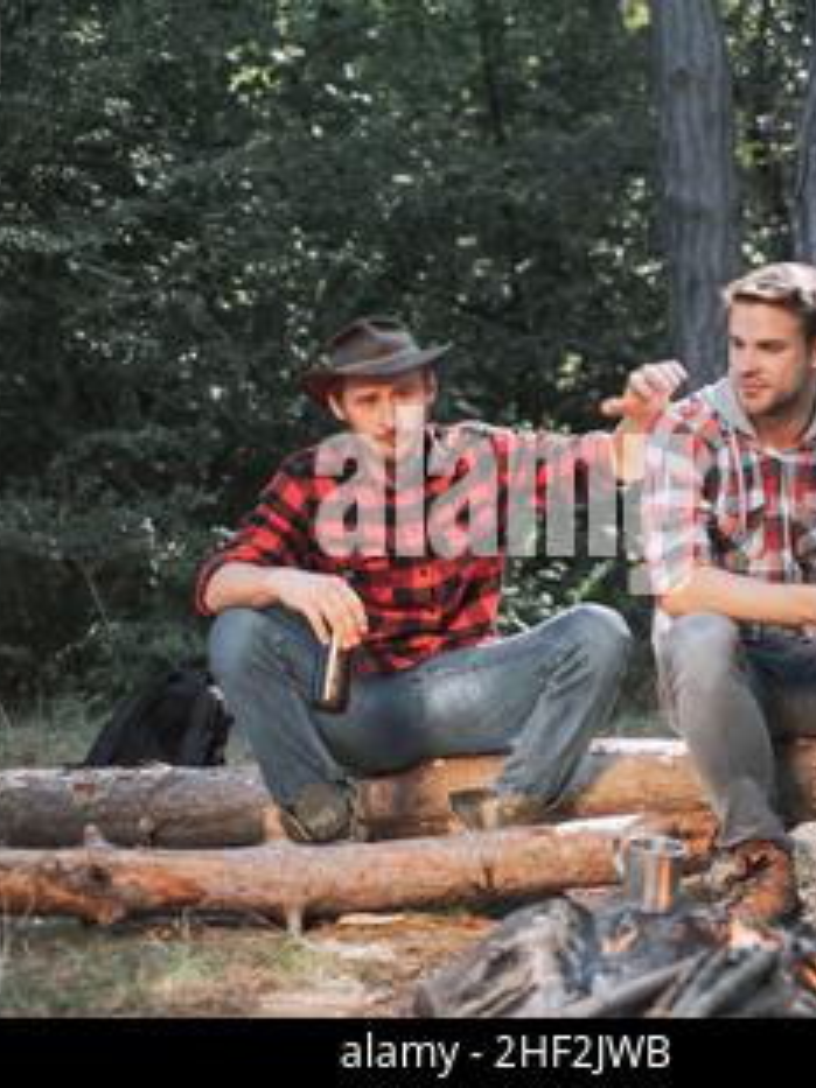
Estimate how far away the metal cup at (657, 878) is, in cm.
448.0
